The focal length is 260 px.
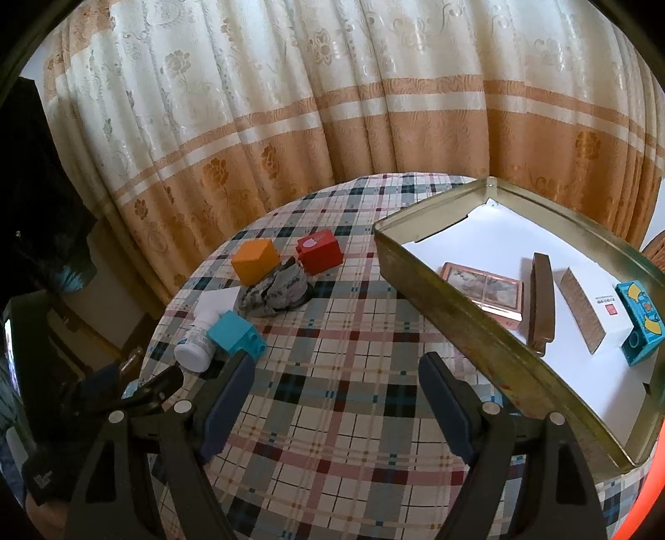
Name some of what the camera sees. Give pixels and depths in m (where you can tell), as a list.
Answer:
- pink framed tile [484, 293]: 0.170 m
- brass tin tray [478, 328]: 0.138 m
- brown bar [543, 299]: 0.143 m
- white box [592, 310]
- blue block [640, 326]

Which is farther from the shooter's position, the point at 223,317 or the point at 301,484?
the point at 223,317

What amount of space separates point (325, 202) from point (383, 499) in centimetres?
38.4

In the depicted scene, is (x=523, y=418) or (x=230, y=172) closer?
(x=523, y=418)

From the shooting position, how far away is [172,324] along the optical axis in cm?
25.6

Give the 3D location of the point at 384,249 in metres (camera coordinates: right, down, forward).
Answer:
(0.043, -0.032, 0.219)

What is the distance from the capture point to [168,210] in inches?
29.42

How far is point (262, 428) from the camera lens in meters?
0.160

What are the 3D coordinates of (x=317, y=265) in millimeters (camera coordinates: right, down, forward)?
(-19, -22, 273)

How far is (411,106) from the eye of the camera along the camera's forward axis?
14.07 inches

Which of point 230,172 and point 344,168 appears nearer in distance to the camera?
point 344,168

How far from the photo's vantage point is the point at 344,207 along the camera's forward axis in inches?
14.74

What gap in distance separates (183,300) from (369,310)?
232 millimetres

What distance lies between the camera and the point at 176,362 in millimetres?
213

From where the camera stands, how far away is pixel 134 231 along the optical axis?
0.736m

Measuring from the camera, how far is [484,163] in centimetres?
37.1

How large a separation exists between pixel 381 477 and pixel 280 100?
2.145 ft

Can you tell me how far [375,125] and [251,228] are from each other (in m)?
0.299
